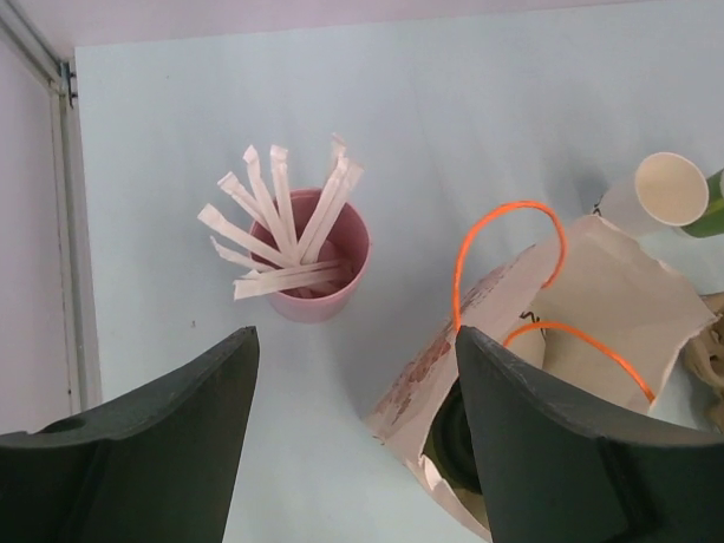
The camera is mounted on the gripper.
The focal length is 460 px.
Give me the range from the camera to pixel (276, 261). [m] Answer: 0.42 metres.
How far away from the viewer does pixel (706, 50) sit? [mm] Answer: 707 millimetres.
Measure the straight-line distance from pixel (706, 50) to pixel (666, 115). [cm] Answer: 14 centimetres.
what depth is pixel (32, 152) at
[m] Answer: 0.53 metres.
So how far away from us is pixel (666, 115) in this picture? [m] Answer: 0.67 metres.
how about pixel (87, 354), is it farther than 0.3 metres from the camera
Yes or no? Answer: Yes.
